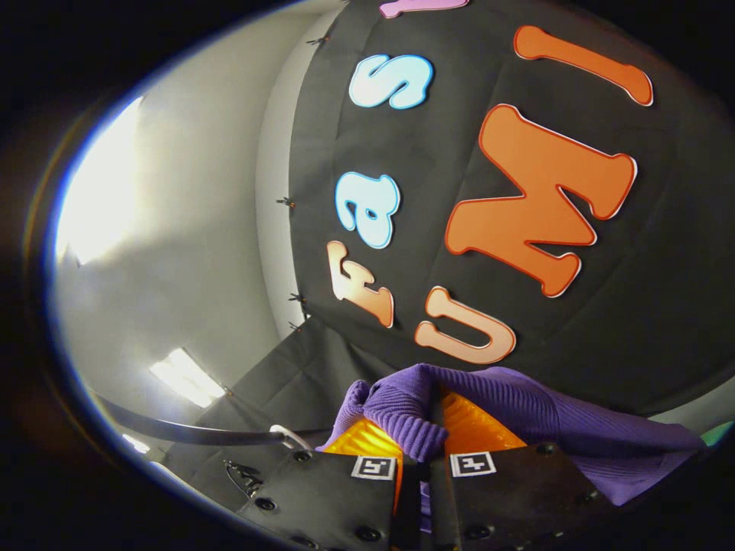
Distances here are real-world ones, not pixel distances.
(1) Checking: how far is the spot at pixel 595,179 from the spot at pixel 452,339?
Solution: Around 26.3 inches.
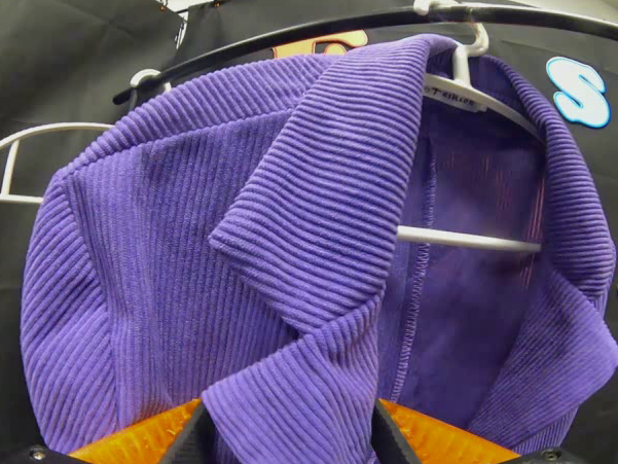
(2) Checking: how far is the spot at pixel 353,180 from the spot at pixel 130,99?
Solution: Around 14.0 inches.
